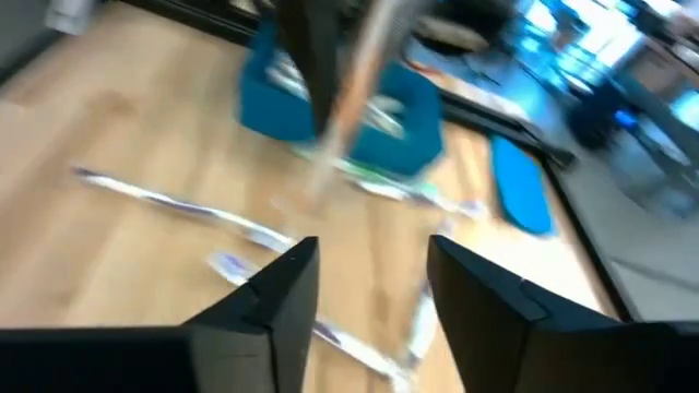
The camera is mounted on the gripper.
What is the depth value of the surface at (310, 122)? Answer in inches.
15.6 inches.
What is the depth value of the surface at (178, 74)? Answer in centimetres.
42.8 centimetres.
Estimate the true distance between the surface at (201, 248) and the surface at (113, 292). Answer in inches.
2.7 inches.
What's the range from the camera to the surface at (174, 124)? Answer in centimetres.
37.5 centimetres.
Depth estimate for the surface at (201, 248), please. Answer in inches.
11.8 inches.
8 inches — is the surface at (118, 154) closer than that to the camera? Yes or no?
No.
